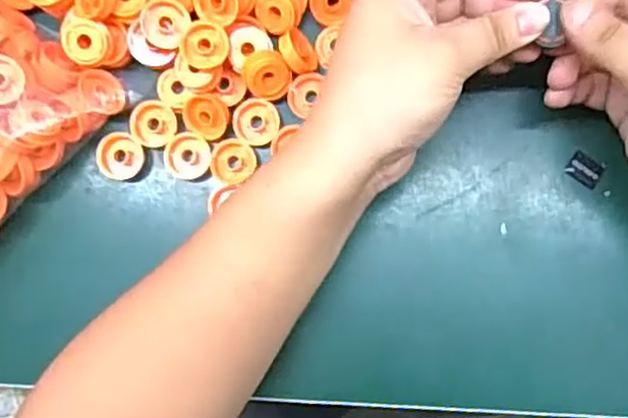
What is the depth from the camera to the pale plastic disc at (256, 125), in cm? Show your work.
Edges: (256, 98), (256, 147)
Real span parallel to the image plane ≈ 2.8 cm
Span in pixels = 147 - 98 = 49 px
Focal length ≈ 700 px
Depth = focal length × real span / span in pixels = 700 × 2.8 / 49 = 40.0 cm
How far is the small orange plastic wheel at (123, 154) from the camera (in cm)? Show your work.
Edges: (95, 156), (146, 156)
Real span parallel to the image plane ≈ 2.9 cm
Span in pixels = 146 - 95 = 51 px
Depth = focal length × real span / span in pixels = 700 × 2.9 / 51 = 39.8 cm
